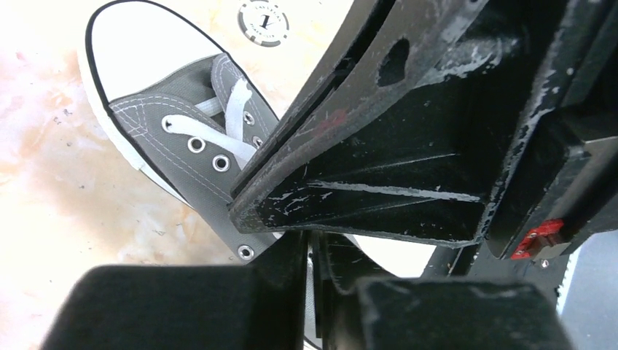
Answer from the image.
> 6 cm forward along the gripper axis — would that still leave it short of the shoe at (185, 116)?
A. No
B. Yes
A
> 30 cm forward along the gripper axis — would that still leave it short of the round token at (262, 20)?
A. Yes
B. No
B
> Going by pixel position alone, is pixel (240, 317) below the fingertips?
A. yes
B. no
A
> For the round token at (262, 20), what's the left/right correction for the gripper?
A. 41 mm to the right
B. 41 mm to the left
B
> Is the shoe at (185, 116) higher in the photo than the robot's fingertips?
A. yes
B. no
A
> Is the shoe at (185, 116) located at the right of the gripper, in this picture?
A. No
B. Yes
A
